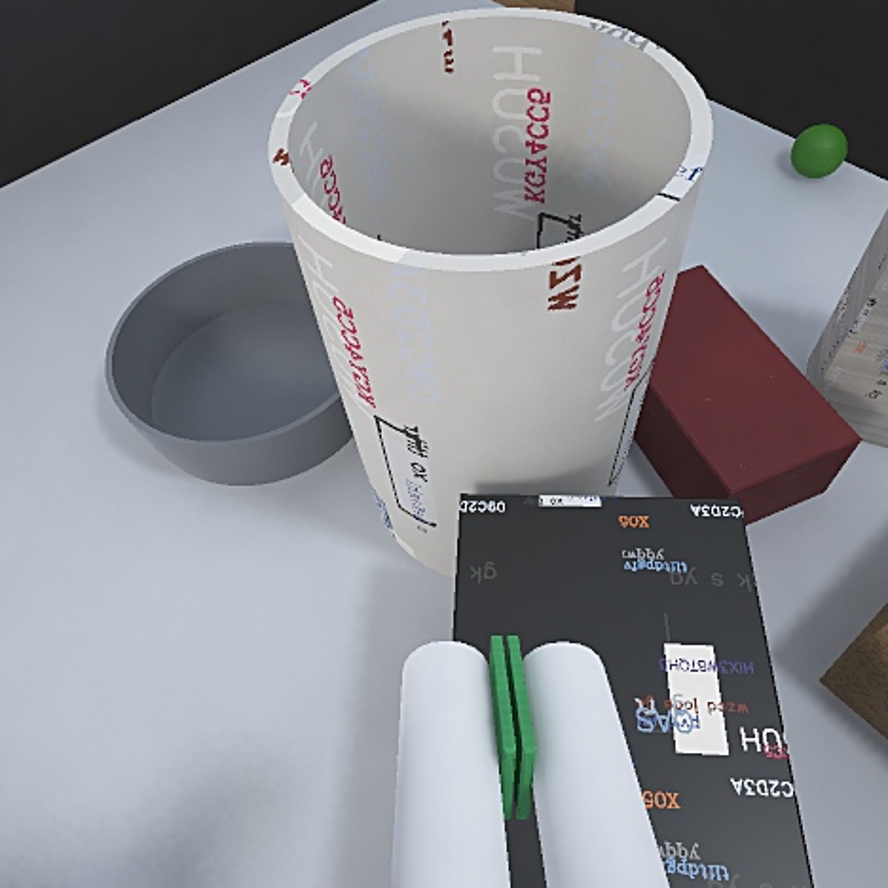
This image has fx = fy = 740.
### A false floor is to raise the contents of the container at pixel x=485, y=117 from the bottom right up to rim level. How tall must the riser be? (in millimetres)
148 mm

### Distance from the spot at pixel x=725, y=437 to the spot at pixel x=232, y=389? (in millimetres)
203 mm

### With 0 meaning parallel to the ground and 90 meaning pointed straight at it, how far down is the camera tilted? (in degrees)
56°

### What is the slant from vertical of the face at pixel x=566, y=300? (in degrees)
0°

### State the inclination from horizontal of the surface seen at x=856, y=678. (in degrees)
90°

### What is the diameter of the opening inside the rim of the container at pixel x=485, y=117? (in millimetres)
90 mm

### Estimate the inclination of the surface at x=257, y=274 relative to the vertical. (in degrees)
6°

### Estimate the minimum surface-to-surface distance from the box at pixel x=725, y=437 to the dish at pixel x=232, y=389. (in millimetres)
85 mm

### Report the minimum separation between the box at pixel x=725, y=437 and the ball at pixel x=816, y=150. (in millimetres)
117 mm

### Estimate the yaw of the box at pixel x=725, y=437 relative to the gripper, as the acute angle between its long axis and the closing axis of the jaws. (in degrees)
68°

